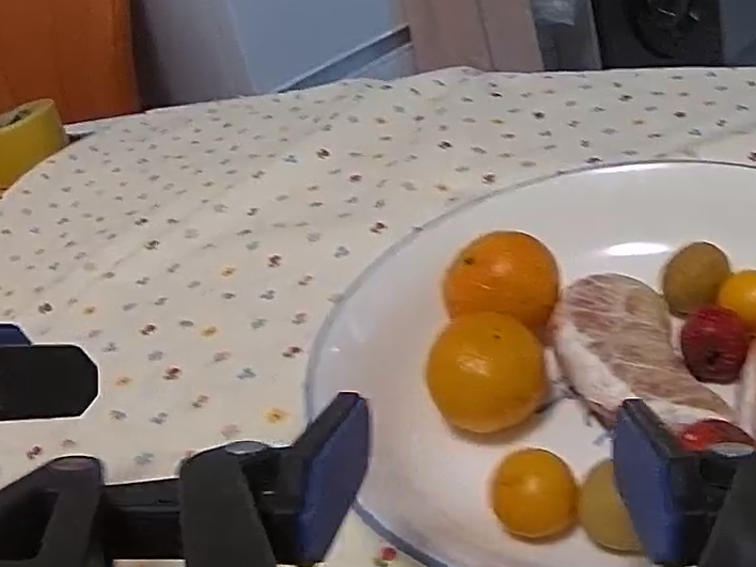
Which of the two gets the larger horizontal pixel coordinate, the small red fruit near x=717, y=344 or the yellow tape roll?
The small red fruit
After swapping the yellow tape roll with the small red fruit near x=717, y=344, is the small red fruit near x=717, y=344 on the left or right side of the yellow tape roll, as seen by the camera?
Left
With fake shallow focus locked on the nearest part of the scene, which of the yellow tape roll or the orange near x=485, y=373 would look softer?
The yellow tape roll
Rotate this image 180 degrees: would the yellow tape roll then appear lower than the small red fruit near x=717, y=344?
Yes
